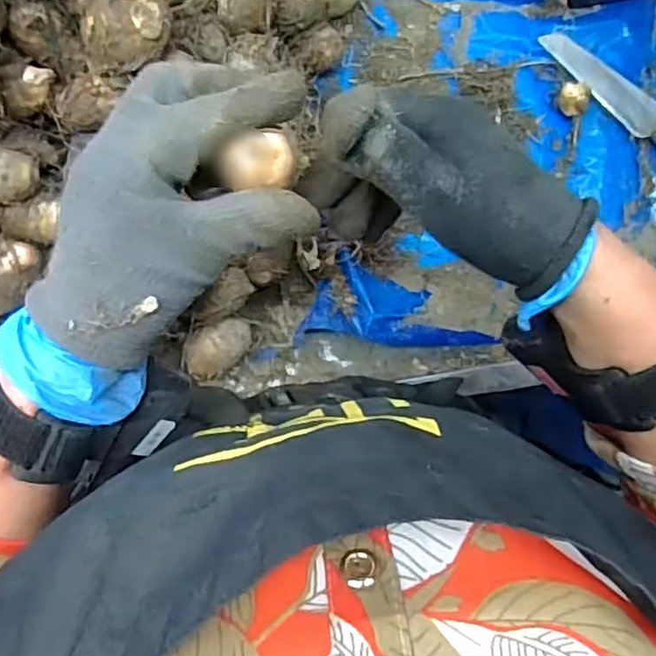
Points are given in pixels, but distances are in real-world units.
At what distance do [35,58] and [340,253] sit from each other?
9.29 inches

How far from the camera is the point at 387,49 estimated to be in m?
0.47

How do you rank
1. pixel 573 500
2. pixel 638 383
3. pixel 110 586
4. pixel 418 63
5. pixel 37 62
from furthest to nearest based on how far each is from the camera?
1. pixel 418 63
2. pixel 37 62
3. pixel 638 383
4. pixel 573 500
5. pixel 110 586

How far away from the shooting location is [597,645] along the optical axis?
18.1cm

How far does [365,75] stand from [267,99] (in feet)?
0.82

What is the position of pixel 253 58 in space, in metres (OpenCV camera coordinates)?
(-0.049, -0.177, 0.400)

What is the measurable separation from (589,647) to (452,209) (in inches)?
6.09

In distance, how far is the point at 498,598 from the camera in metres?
0.20

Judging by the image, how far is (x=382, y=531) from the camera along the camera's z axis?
0.21 m

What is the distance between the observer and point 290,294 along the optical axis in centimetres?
46.3

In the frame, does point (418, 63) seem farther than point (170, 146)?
Yes

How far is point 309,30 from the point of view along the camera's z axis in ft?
1.40

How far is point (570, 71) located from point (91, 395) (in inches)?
16.97

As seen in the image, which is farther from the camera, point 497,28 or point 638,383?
point 497,28

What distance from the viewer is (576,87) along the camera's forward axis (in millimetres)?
471

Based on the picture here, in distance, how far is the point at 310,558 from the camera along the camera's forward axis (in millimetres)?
208

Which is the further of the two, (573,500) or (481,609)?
(573,500)

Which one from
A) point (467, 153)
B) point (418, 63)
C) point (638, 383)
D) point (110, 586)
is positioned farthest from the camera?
point (418, 63)

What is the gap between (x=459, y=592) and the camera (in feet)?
0.65

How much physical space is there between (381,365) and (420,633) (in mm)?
299

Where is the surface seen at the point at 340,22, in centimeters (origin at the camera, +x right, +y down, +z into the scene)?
(1.0, -23.2, 46.3)

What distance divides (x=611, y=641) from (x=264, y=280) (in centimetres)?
30.4

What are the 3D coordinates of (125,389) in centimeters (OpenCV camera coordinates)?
(-9.0, 2.7, 28.0)
